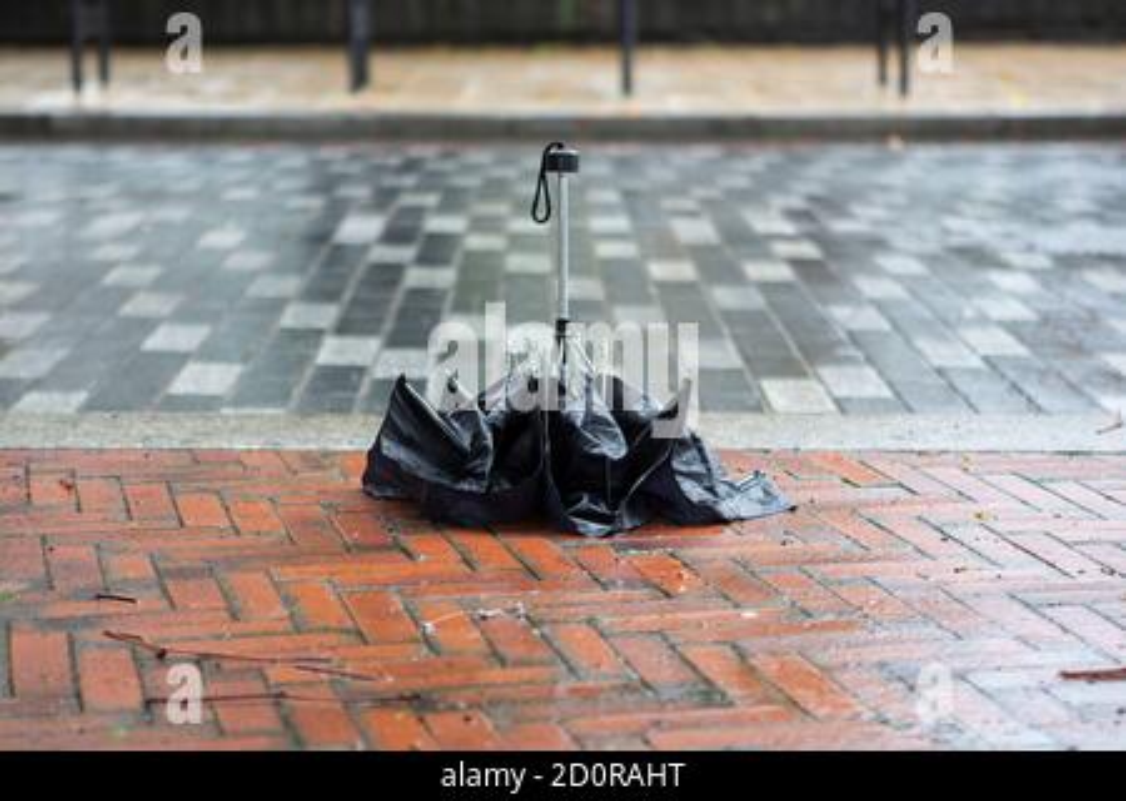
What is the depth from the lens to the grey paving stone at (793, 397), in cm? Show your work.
Edge pixels: (759, 381), (836, 411)
Physical size across the line of sight ≈ 26.3 cm
Apparent size = √((836 - 759)² + (411 - 381)²) = 83 px
Focal length ≈ 1750 px
Depth = focal length · physical size / apparent size = 1750 · 26.3 / 83 = 554.5 cm
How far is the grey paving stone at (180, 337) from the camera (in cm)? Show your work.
Edge pixels: (141, 348), (210, 326)
Physical size across the line of sight ≈ 25.7 cm
Apparent size = √((210 - 141)² + (348 - 326)²) = 72 px
Depth = focal length · physical size / apparent size = 1750 · 25.7 / 72 = 624.7 cm
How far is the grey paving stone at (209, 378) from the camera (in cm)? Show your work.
Edge pixels: (167, 392), (243, 367)
Physical size across the line of sight ≈ 25.9 cm
Apparent size = √((243 - 167)² + (392 - 367)²) = 80 px
Depth = focal length · physical size / apparent size = 1750 · 25.9 / 80 = 566.6 cm
